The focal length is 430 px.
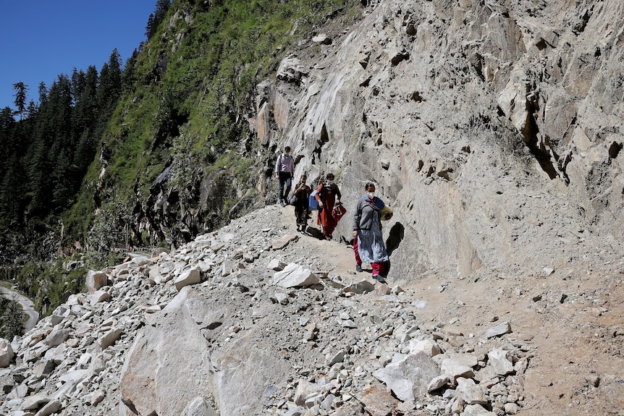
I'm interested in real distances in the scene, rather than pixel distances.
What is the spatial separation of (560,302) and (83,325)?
31.9 feet

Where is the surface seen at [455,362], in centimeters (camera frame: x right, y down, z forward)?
(142, 152, 425)

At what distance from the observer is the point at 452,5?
873 centimetres

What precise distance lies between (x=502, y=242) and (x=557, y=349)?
7.05 ft

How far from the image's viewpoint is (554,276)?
4.97 meters

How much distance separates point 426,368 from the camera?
14.3 feet

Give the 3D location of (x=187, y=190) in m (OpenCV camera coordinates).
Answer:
(-6.07, -0.84, 20.94)

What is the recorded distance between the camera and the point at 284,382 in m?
5.39

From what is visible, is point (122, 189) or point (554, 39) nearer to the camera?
point (554, 39)

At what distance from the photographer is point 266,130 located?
17547 millimetres

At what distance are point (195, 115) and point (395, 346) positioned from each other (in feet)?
81.3

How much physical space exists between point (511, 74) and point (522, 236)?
2746mm

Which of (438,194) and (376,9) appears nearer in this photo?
(438,194)

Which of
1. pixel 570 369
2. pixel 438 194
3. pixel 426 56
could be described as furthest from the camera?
pixel 426 56

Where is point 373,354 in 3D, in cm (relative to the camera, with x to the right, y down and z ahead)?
(73, 174, 509)

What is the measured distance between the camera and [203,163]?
68.8 feet

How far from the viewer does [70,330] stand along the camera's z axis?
9.94 metres

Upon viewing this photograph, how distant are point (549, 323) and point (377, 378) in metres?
1.84

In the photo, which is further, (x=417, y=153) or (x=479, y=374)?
(x=417, y=153)

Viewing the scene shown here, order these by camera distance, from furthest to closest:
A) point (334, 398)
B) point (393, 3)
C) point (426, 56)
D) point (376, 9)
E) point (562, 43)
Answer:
point (376, 9) > point (393, 3) > point (426, 56) > point (562, 43) > point (334, 398)

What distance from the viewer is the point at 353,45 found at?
13734 millimetres

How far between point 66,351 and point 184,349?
4256 millimetres

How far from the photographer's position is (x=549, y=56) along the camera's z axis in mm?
6438
